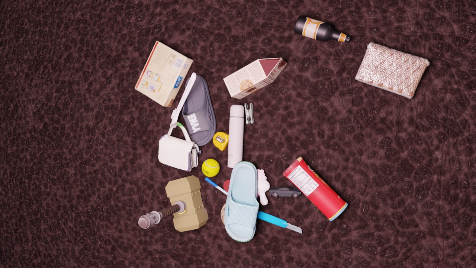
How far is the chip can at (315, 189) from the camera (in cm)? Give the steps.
Edge pixels: (291, 164), (340, 213)
Real size across the line of sight ≈ 22.9 cm
Size in pixels = √((340 − 291)² + (213 − 164)²) = 69 px
Focal length ≈ 340 px
Distance from the camera = focal length × real size / size in pixels = 340 × 22.9 / 69 = 112.8 cm
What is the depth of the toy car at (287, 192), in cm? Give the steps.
Edge pixels: (269, 191), (301, 192)
Real size across the line of sight ≈ 11.0 cm
Size in pixels = √((301 − 269)² + (192 − 191)²) = 32 px
Distance from the camera = focal length × real size / size in pixels = 340 × 11.0 / 32 = 116.9 cm
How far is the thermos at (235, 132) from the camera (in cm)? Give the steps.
Edge pixels: (237, 104), (234, 167)
Real size across the line of sight ≈ 22.4 cm
Size in pixels = √((237 − 234)² + (167 − 104)²) = 63 px
Distance from the camera = focal length × real size / size in pixels = 340 × 22.4 / 63 = 120.9 cm
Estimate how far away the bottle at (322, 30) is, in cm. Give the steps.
Edge pixels: (295, 23), (350, 39)
Real size across the line of sight ≈ 18.8 cm
Size in pixels = √((350 − 295)² + (39 − 23)²) = 57 px
Distance from the camera = focal length × real size / size in pixels = 340 × 18.8 / 57 = 112.1 cm
